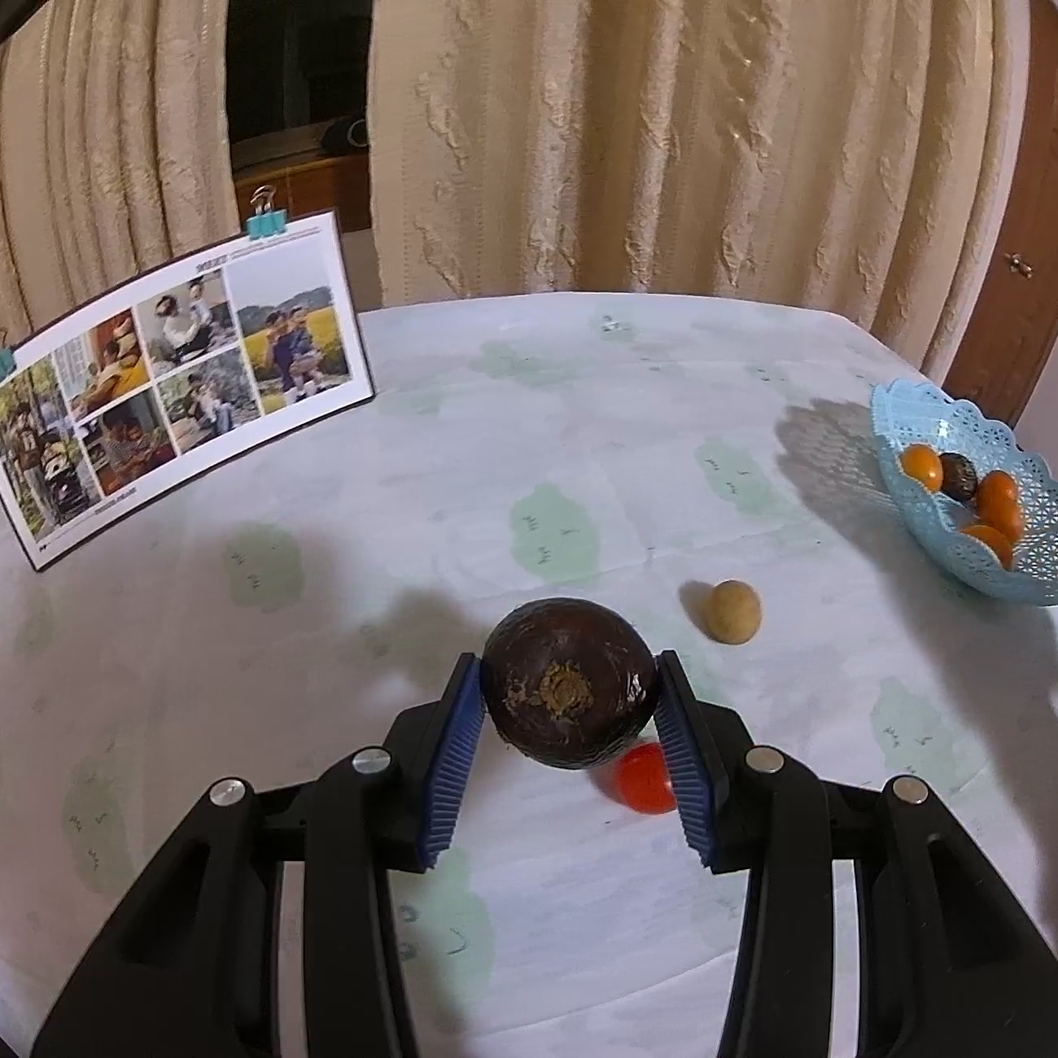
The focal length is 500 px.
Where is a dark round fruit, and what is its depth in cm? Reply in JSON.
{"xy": [570, 681], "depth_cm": 10.6}
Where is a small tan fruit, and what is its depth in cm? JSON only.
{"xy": [733, 611], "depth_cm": 20.5}
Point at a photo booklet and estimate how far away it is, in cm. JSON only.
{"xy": [227, 347], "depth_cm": 24.9}
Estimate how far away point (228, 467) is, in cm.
27.4
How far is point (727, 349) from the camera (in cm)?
42.7
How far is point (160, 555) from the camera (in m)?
0.219
